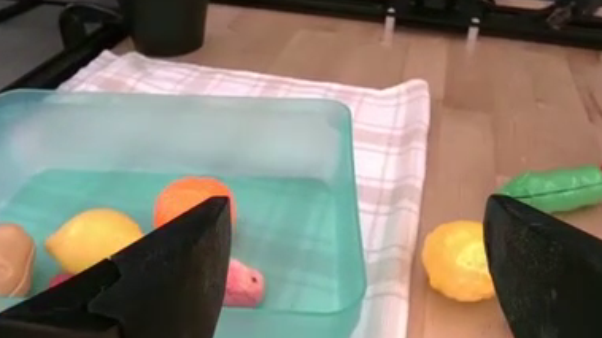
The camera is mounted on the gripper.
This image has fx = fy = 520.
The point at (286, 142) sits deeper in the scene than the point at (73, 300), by 12.8 in.
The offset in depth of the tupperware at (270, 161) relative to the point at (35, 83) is -3.7 in.
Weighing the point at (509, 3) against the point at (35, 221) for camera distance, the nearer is the point at (35, 221).
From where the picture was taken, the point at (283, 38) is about 24.5 in away.
